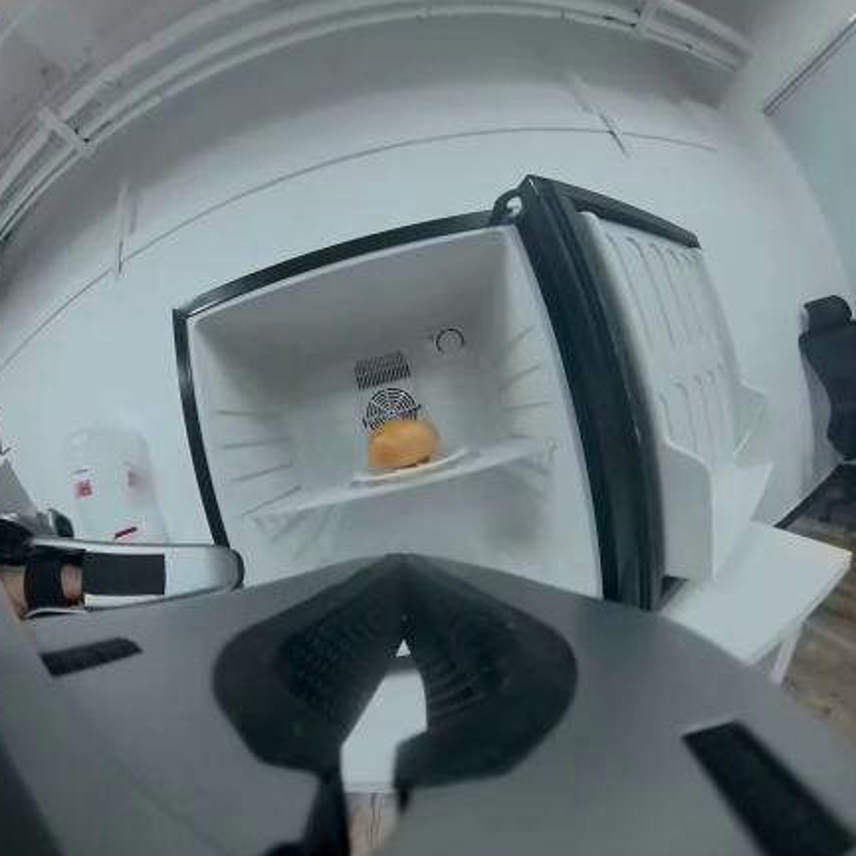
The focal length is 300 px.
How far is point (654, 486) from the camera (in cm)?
21.7
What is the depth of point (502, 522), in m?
0.466
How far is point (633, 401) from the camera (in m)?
0.215
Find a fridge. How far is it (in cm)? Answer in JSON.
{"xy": [300, 343], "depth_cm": 43.2}
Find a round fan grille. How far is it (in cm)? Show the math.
Pixel: (391, 411)
Edges: (366, 411), (412, 400)
Size in pixels = sqrt((412 - 366)^2 + (411 - 400)^2) = 47 px
True size: about 7.6 cm
Depth = focal length * true size / size in pixels = 300 * 7.6 / 47 = 48.5 cm
